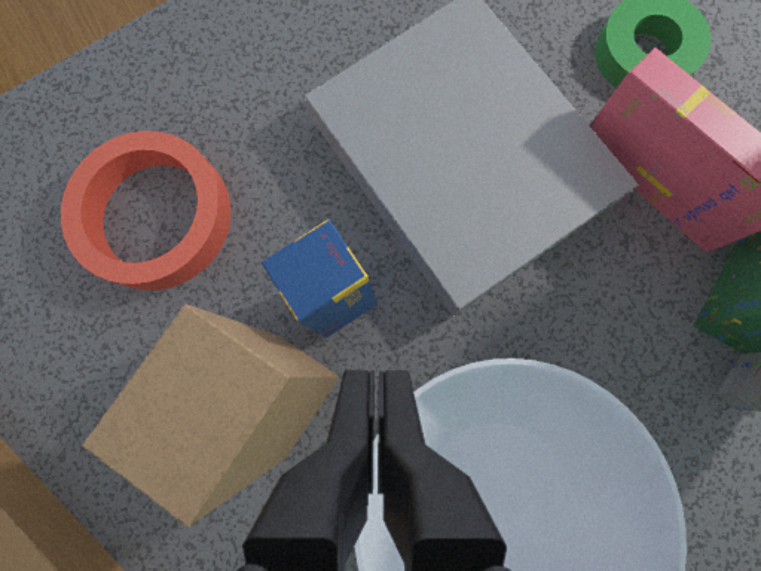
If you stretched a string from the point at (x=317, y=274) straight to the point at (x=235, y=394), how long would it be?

76 mm

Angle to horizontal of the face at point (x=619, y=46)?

1°

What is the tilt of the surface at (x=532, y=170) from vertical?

90°

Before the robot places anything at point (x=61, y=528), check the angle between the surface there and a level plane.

90°

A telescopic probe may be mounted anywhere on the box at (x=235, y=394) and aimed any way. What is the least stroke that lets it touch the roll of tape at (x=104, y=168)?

69 mm

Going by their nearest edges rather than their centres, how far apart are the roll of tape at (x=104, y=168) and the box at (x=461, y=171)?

75 mm

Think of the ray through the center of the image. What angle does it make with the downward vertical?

11°

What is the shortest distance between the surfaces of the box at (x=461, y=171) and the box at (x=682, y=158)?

8 mm

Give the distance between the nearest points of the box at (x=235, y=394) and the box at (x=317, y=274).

16 mm

